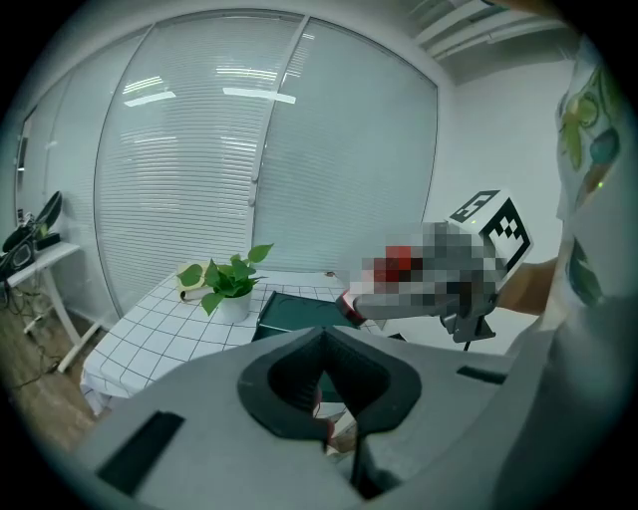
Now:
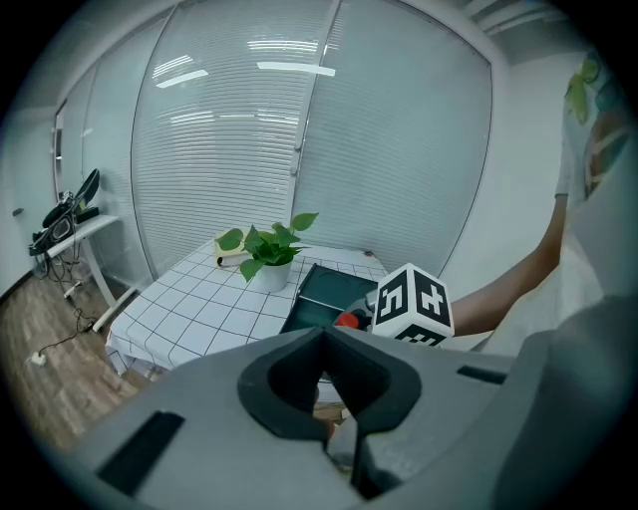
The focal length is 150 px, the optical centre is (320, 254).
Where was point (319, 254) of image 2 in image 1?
[280, 280]
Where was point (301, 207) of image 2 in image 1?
[260, 235]
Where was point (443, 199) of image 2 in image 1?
[394, 216]
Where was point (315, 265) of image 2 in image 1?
[274, 293]
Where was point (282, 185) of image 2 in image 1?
[243, 211]
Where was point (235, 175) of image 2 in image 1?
[196, 207]
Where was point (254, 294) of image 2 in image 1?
[218, 326]
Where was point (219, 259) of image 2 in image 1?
[182, 293]
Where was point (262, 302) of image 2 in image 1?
[226, 333]
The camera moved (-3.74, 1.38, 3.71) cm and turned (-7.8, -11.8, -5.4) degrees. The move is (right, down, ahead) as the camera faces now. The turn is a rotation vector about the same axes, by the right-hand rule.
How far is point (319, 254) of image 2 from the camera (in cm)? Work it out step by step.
In image 1: (280, 280)
Lens distortion: small
Corrected for the turn = (280, 280) rotated by (7.8, 11.8, 5.4) degrees = (311, 257)
Shift in x = 311 - 319 = -8 px, too small to triangulate
Depth ≈ 66.6 cm
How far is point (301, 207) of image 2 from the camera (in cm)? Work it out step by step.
In image 1: (260, 235)
Lens distortion: small
Corrected for the turn = (260, 235) rotated by (7.8, 11.8, 5.4) degrees = (295, 211)
Shift in x = 295 - 301 = -6 px, too small to triangulate
Depth ≈ 69.4 cm
